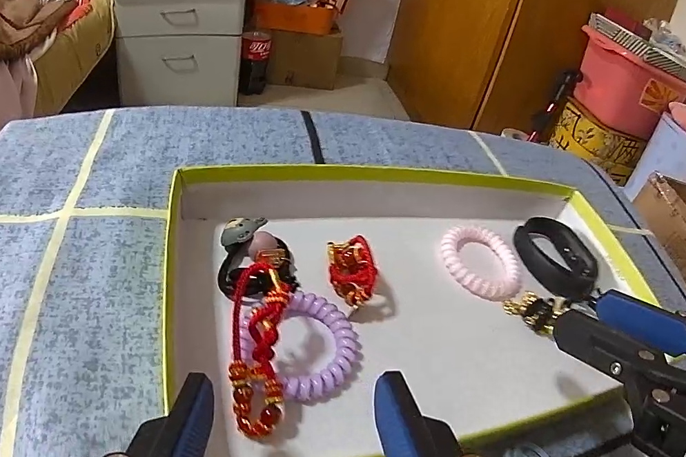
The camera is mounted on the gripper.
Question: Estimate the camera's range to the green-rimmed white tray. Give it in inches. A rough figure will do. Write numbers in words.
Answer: Nine inches.

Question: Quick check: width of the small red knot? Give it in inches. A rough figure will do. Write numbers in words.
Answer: One inch.

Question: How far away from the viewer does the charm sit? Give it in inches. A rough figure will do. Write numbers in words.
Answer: Eight inches.

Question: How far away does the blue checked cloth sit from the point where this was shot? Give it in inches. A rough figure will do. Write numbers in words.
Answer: Seven inches.

